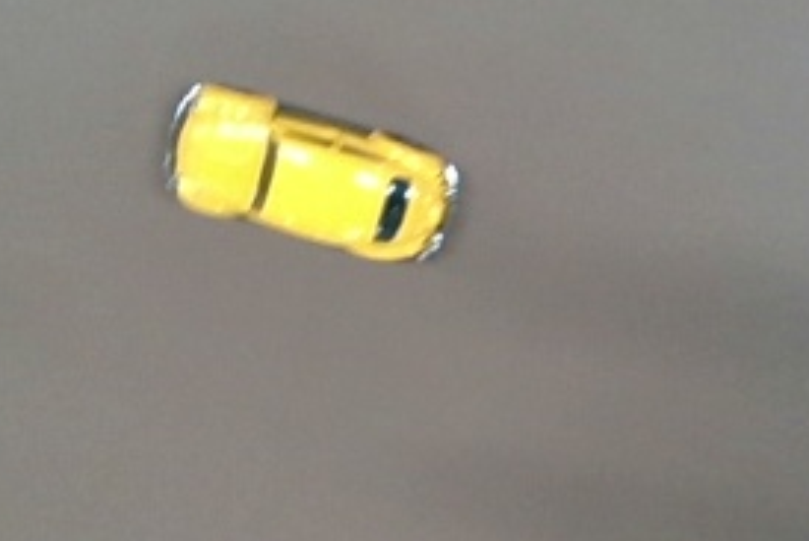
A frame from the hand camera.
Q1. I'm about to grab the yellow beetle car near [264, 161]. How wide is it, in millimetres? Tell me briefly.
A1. The yellow beetle car near [264, 161] is roughly 49 millimetres across.

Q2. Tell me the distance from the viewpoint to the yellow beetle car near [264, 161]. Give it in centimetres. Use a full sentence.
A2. From where the picture was taken, the yellow beetle car near [264, 161] is about 42.1 centimetres away.

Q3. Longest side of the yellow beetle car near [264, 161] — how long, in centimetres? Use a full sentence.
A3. The length of the yellow beetle car near [264, 161] is about 11.0 centimetres.

